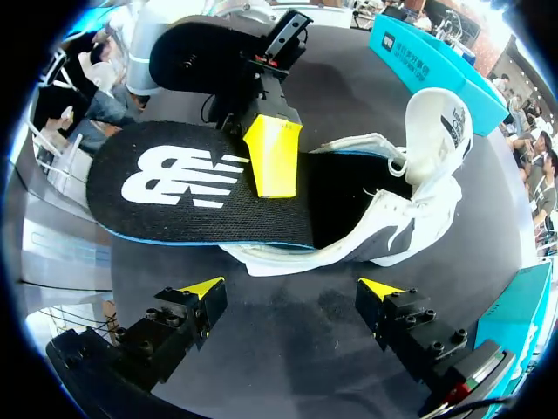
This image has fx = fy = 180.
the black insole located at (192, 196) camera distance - 7 centimeters
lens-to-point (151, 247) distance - 20 centimeters
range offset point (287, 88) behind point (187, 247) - 7 centimeters
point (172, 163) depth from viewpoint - 6 centimeters
